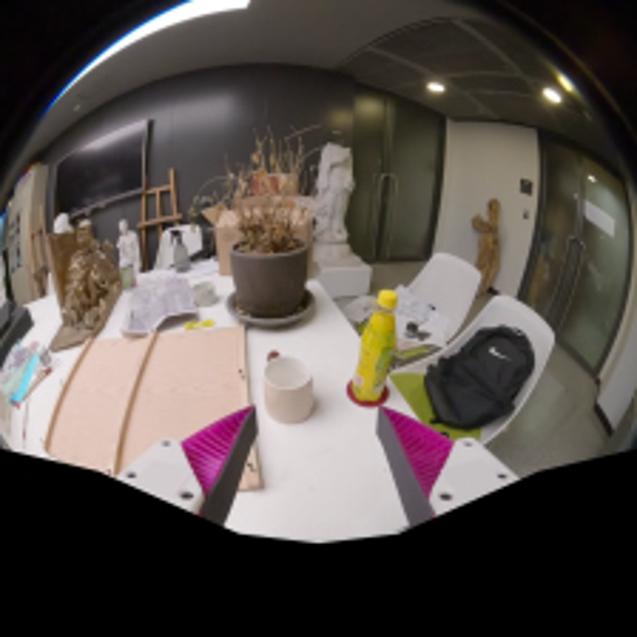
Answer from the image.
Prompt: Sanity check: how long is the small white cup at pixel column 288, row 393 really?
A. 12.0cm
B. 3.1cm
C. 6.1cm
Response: A. 12.0cm

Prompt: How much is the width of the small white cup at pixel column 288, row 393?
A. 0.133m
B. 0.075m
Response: B. 0.075m

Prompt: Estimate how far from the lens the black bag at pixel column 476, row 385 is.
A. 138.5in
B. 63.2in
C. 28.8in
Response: C. 28.8in

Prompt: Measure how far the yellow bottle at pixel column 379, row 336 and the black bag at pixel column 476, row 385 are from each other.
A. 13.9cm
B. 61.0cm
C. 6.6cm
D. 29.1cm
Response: B. 61.0cm

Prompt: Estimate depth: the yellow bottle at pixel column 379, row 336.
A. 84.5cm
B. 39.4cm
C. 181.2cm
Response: B. 39.4cm

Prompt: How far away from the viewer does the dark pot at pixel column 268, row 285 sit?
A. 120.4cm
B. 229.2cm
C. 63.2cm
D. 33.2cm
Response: C. 63.2cm

